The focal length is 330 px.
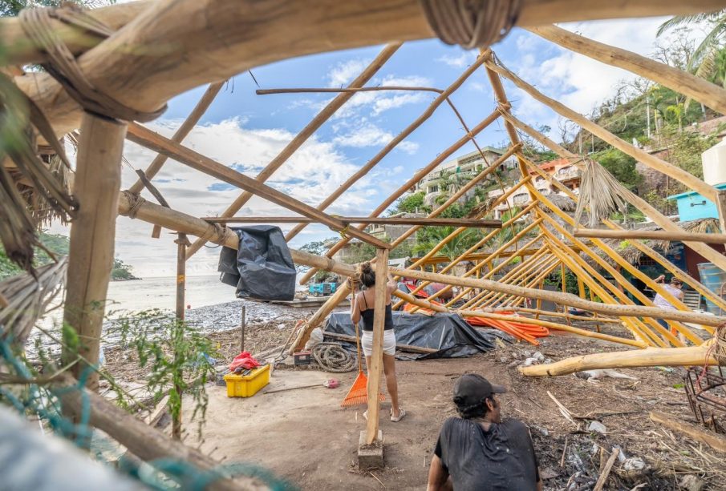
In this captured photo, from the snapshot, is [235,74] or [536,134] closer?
[235,74]

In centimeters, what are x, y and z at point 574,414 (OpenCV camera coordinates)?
(281, 225, 437)

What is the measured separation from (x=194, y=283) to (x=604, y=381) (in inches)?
3343

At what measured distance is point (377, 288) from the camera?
368cm

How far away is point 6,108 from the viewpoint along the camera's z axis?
3.00ft

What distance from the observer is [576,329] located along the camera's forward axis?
6590 millimetres

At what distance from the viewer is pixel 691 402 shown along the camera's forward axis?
11.8ft

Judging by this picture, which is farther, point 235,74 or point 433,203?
point 433,203

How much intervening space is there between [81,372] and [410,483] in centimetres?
312

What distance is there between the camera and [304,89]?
131 inches

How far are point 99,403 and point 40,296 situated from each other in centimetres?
60

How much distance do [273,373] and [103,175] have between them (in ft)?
22.2

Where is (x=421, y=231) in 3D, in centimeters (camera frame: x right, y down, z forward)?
(391, -91, 2198)

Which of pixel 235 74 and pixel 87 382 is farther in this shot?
pixel 87 382

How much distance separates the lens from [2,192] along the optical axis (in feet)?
3.40

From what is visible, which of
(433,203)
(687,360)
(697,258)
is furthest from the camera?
(433,203)

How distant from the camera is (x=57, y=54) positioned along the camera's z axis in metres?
0.85

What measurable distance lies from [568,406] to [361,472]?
10.8 feet

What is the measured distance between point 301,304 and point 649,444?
19931mm

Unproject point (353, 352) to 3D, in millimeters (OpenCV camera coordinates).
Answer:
(-241, 2689, 8234)

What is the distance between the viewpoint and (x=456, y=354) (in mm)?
8055

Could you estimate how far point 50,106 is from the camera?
3.65ft

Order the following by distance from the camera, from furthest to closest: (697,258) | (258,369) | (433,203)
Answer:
(433,203)
(697,258)
(258,369)
